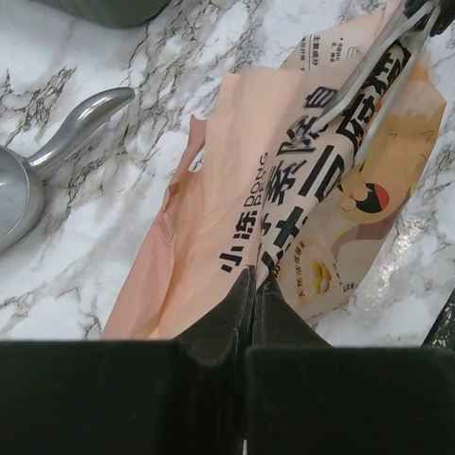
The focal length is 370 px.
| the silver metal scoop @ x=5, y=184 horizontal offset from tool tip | 215 millimeters left |
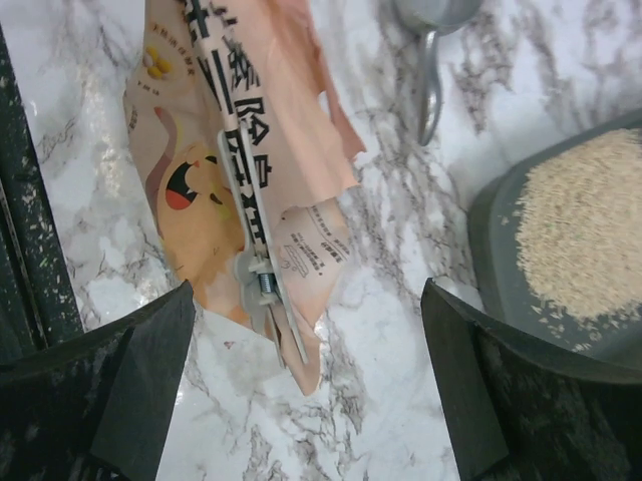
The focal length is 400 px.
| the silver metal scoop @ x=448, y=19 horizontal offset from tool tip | 116 millimeters right |
